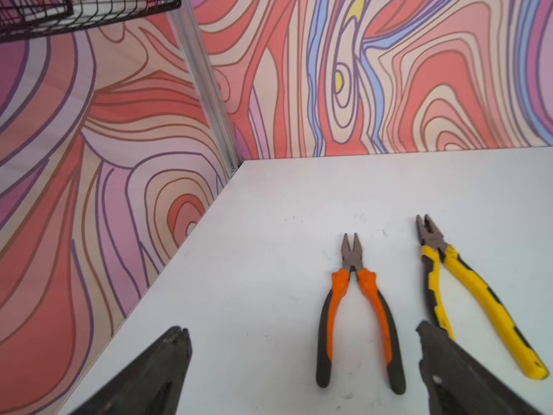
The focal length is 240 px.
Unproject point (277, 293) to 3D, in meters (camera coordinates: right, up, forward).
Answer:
(0.003, -0.096, 0.289)

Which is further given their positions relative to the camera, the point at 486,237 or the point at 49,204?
the point at 49,204

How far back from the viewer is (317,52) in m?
0.435

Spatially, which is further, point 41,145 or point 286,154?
point 286,154

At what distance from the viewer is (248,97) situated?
524 millimetres

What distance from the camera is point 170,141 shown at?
1.485ft

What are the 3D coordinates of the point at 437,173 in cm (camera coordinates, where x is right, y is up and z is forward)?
(27.1, 5.3, 37.8)

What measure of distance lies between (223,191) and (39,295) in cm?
28.2

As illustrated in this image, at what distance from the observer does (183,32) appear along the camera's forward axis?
465 mm

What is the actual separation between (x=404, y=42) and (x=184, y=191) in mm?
467

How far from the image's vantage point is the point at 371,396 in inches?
7.67

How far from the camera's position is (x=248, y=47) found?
1.540 feet

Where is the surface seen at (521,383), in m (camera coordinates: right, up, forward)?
(0.193, -0.130, 0.173)

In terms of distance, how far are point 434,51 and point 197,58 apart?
0.435 metres

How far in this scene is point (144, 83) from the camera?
40.5 centimetres

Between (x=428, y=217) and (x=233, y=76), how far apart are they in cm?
44.6

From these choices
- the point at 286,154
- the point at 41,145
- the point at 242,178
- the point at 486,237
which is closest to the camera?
the point at 486,237

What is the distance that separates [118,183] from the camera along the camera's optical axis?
37.1 cm

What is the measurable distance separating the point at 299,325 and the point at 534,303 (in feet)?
0.751

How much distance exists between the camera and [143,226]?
0.411 meters

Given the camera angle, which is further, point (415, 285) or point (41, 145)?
point (41, 145)

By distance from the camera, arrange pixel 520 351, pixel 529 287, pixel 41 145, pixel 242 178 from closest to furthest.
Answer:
pixel 520 351, pixel 529 287, pixel 41 145, pixel 242 178

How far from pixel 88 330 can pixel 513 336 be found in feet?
1.539
